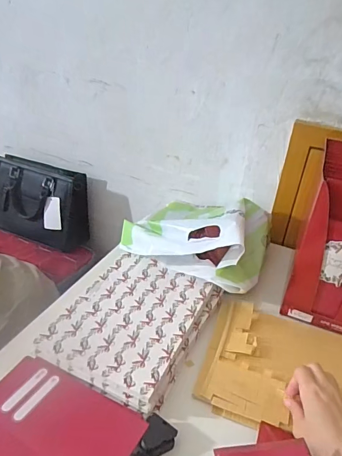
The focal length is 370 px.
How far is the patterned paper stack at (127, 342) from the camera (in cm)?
54.8
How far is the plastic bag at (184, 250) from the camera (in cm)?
68.0
